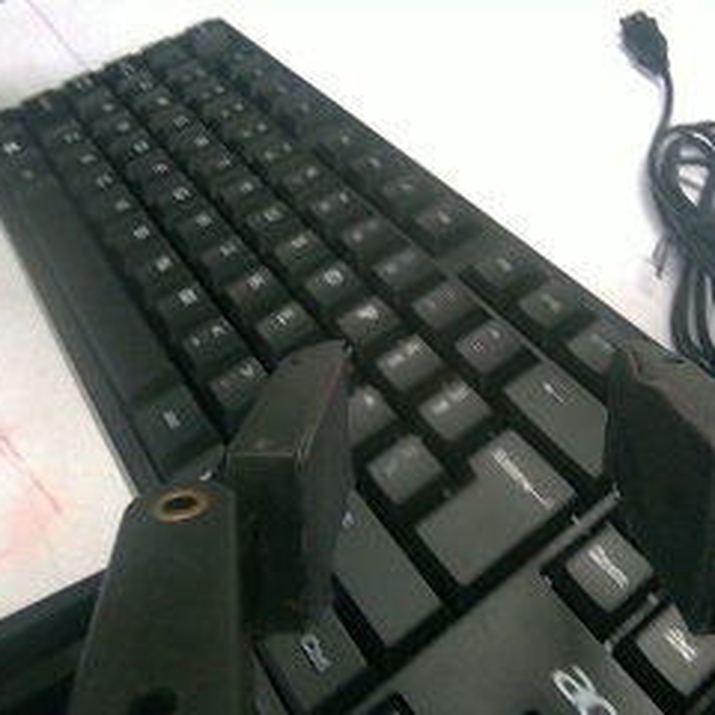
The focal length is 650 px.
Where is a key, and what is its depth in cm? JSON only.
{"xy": [507, 510], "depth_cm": 14.3}
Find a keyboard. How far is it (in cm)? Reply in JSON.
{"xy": [236, 233], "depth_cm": 21.6}
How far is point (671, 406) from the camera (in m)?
0.080
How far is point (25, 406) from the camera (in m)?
0.198
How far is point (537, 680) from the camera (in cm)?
12.6
